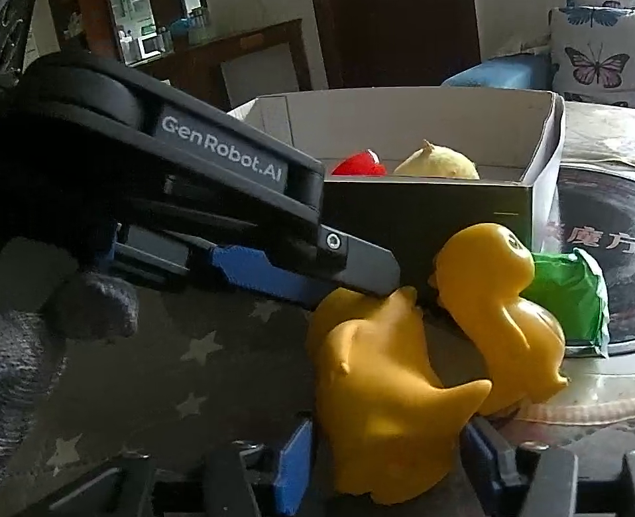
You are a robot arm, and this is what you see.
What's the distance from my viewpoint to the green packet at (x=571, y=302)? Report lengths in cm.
About 18.3 cm
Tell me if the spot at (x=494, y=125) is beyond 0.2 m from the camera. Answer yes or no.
Yes
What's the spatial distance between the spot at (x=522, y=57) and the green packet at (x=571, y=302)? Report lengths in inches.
About 61.4 in
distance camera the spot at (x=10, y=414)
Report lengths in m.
About 0.112 m
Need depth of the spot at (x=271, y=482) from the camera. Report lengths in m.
About 0.091 m
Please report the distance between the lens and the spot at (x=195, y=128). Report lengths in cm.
About 11.0 cm
